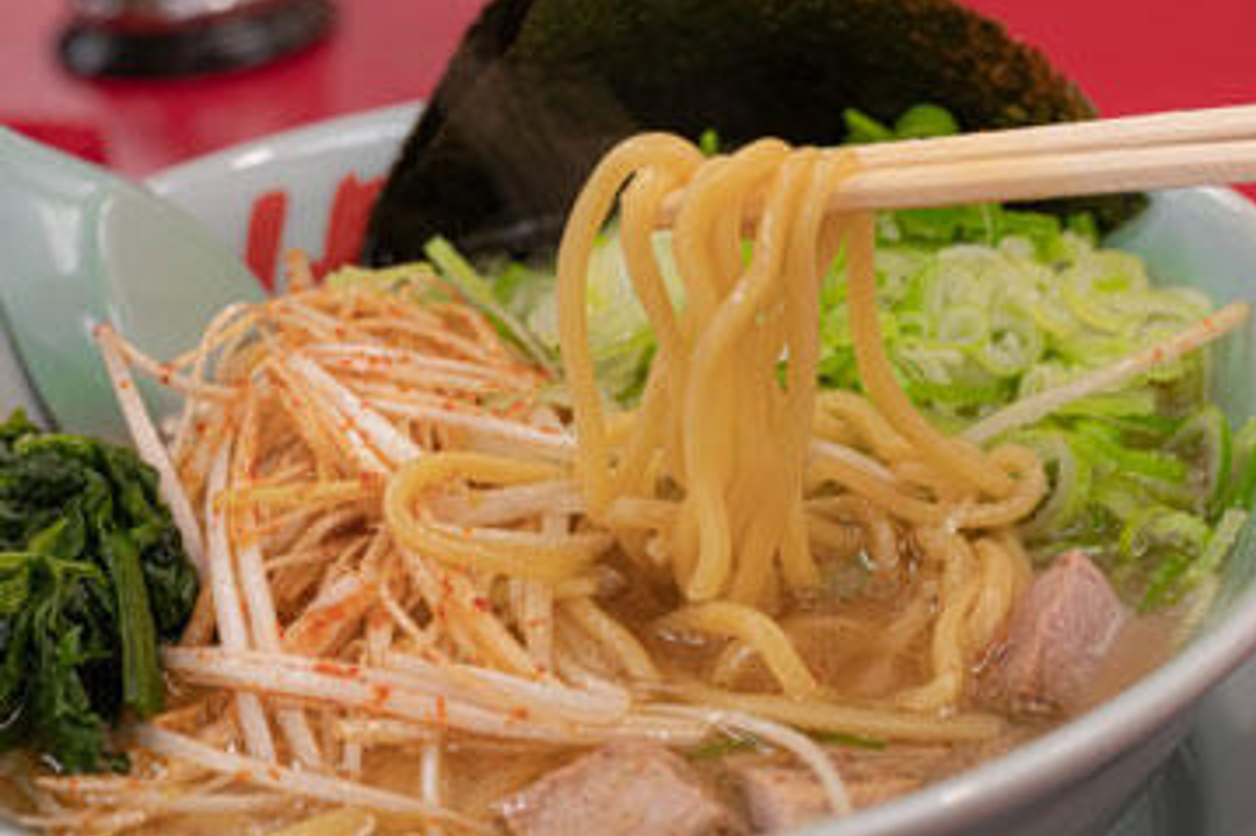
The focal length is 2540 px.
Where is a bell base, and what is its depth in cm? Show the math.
Position in the image: (197, 43)
Endpoints: (61, 61), (330, 22)
Size in pixels = sqrt((330 - 61)**2 + (61 - 22)**2) = 272 px
Actual size ~ 8.1 cm
Depth = focal length * actual size / size in pixels = 2540 * 8.1 / 272 = 75.6 cm
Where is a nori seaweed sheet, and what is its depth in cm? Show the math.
Position in the image: (683, 71)
Endpoints: (418, 127), (1033, 50)
Size in pixels = sqrt((1033 - 418)**2 + (127 - 50)**2) = 620 px
Actual size ~ 11.9 cm
Depth = focal length * actual size / size in pixels = 2540 * 11.9 / 620 = 48.8 cm
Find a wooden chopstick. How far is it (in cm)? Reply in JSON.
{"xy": [1247, 120], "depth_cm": 39.2}
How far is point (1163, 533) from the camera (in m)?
0.431
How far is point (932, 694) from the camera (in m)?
0.406
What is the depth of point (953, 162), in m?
0.397
